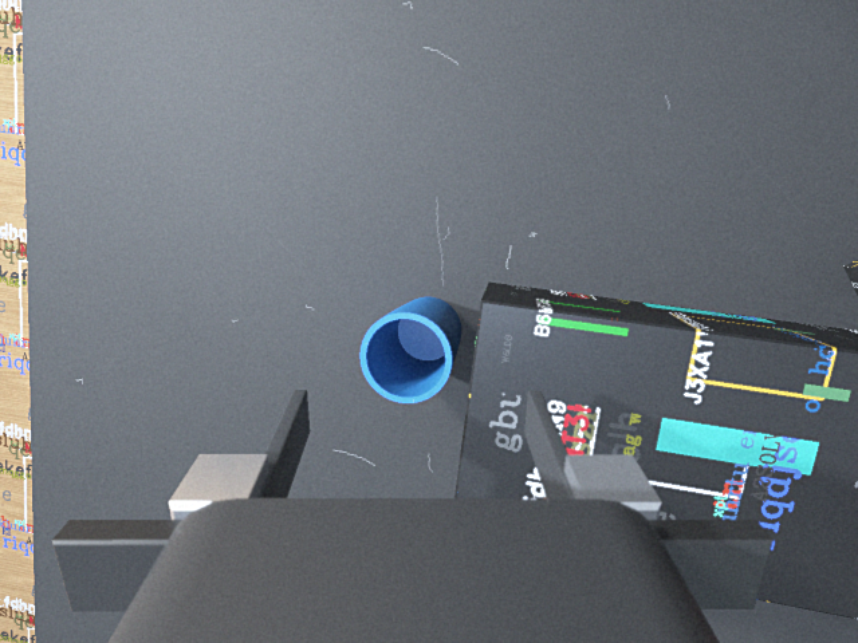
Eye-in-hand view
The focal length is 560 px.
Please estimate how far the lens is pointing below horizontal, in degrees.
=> 77°
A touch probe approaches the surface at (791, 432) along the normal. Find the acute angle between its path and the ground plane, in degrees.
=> 90°
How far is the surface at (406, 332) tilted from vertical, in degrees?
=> 89°
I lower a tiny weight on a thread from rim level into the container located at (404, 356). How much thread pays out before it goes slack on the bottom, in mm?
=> 46 millimeters
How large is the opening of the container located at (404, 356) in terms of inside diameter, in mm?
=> 27 millimeters
